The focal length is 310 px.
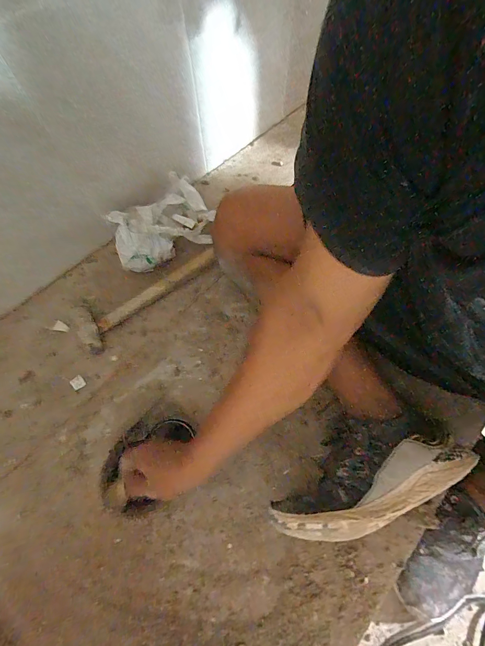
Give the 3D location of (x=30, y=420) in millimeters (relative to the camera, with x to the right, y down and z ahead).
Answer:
(-338, 155, 490)

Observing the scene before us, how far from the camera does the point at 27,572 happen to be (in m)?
0.420

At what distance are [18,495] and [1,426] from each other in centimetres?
11.0

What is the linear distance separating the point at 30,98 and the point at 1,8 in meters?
0.109

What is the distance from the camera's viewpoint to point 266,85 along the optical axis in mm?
708

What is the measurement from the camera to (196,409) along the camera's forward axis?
1.653 feet

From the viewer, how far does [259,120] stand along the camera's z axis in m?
0.737

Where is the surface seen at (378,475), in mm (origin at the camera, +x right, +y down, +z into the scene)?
(170, 192, 385)

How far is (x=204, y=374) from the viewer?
520 mm

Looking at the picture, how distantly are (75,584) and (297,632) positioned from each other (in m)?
0.300

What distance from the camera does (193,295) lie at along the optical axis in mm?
566

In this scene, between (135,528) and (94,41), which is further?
(135,528)

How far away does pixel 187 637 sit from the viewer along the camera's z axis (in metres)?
0.392

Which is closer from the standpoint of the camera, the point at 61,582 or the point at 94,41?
the point at 94,41

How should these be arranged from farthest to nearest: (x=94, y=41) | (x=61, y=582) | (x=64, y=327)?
(x=64, y=327), (x=61, y=582), (x=94, y=41)

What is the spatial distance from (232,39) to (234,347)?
1.811 ft

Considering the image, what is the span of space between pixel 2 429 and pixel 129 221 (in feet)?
1.275

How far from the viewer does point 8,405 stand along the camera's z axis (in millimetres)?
497

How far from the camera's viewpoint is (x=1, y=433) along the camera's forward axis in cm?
48.2

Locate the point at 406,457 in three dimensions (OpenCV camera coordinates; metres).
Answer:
(0.211, 0.173, 0.395)

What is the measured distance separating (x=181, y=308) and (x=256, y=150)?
42.8cm

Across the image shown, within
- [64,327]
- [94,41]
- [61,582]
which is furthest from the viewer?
[64,327]
